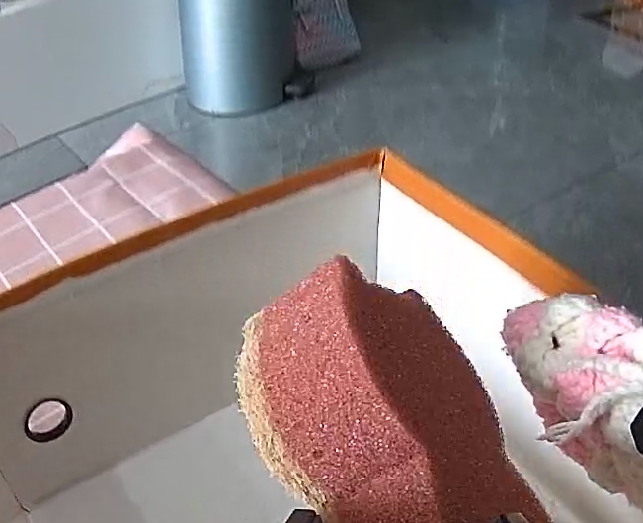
### Under 3000 millimeters from the camera, the spot at pixel column 59, row 144?
yes

### Under 70 millimeters from the camera, the spot at pixel column 287, row 323?
no

### Under 3000 millimeters from the camera, the spot at pixel column 326, row 147?
yes

